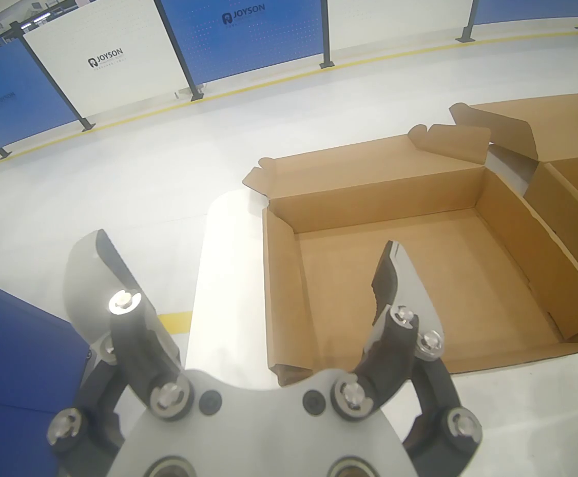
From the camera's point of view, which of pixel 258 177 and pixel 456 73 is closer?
pixel 258 177

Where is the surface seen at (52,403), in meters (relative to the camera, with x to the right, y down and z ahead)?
(-0.898, 0.636, 0.810)

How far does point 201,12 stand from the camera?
6.967 ft

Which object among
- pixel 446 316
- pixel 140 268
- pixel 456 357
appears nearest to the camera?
pixel 456 357

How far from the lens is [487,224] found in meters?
0.364

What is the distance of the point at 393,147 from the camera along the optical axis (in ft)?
1.797

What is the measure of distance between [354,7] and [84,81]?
10.005 ft

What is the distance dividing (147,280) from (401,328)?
1502mm

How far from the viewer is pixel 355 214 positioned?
391 mm

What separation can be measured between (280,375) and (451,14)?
141.91 inches

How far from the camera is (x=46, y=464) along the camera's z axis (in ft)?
2.413

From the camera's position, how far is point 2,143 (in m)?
2.880

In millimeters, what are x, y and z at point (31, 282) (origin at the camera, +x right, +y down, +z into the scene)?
(-1706, 299, 1418)

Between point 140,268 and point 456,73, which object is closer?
point 140,268

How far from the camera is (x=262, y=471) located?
0.049 m

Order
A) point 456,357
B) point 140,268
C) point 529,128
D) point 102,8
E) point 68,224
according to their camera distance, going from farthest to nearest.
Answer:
point 102,8 → point 68,224 → point 140,268 → point 529,128 → point 456,357

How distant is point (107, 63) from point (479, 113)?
3.482 metres

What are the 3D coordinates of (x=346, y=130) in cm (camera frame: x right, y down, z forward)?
(42.9, -81.1, 185.2)

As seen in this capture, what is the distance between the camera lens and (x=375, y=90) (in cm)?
215.3

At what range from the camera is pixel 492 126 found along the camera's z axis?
0.408m

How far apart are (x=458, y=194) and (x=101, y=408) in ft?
1.474

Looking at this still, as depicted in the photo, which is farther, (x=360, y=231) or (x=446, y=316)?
(x=360, y=231)

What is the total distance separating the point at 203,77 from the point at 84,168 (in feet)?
5.305
